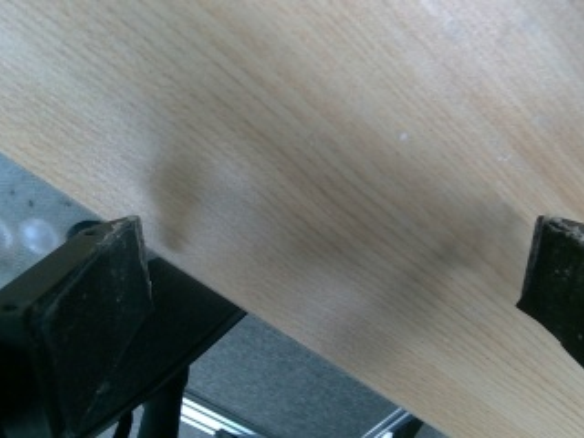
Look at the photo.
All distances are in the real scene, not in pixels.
(1) Judging from the image, how far is the point at (x=451, y=128) from the point at (x=72, y=79)?
Solution: roughly 86 mm
(2) Estimate the camera's range to the point at (x=103, y=188).
Solution: 100 mm from the camera.
(3) 46 mm: is the point at (x=448, y=325) farther than that from the camera? Reply YES or NO.
Solution: YES
(4) Tell me the distance from the camera to the point at (x=451, y=128).
Solution: Around 91 mm.
(5) Which is closer: the point at (x=508, y=344), the point at (x=72, y=79)?
Solution: The point at (x=72, y=79) is nearer.
